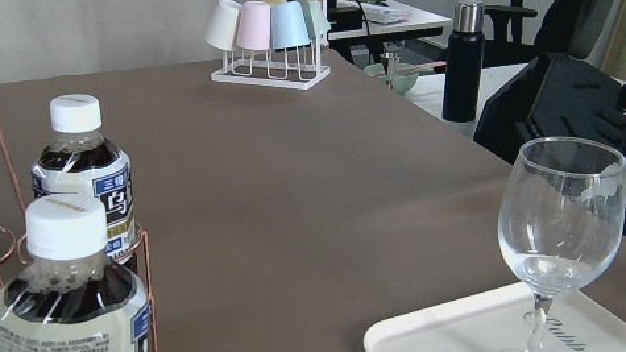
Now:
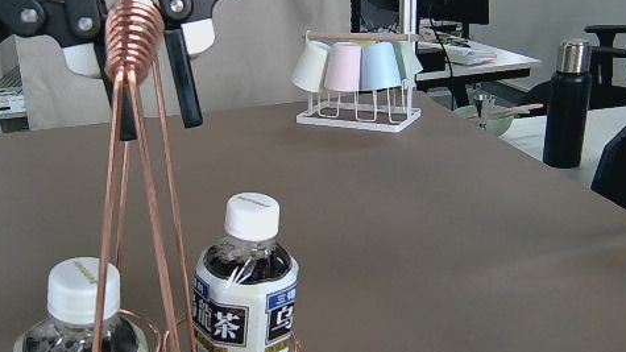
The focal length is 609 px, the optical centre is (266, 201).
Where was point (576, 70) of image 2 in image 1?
[471, 29]
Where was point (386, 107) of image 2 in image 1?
[297, 65]
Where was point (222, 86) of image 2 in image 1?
[142, 44]
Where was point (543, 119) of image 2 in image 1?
[443, 76]
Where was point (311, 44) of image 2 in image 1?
[223, 2]
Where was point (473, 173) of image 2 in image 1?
[371, 127]
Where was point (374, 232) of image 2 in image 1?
[275, 183]
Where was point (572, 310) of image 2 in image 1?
[439, 246]
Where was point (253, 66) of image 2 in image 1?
[173, 24]
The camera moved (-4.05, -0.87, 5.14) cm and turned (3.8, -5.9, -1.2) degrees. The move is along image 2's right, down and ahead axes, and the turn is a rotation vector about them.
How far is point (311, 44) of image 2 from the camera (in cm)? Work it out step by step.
In image 1: (223, 2)
Lens distortion: small
With the camera's turn undone = (223, 2) rotated by (-3.8, 5.9, 1.2) degrees = (290, 46)
Disparity in x = 290 - 311 = -21 px
Pixels from centre = 290 - 266 = 24 px
Depth = (focal length * move right - pixels from centre * move ahead) / disparity = (609 * (-4.05) - 24 * 5.14) / (-21) = (-2466.45 - 123.36) / (-21) = -2589.81 / (-21) = 123.3 cm
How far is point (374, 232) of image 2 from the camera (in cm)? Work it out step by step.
In image 1: (275, 183)
Lens distortion: small
With the camera's turn undone = (275, 183) rotated by (-3.8, 5.9, 1.2) degrees = (338, 224)
Disparity in x = 338 - 374 = -36 px
Pixels from centre = 338 - 266 = 72 px
Depth = (focal length * move right - pixels from centre * move ahead) / disparity = (609 * (-4.05) - 72 * 5.14) / (-36) = (-2466.45 - 370.08) / (-36) = -2836.53 / (-36) = 78.8 cm
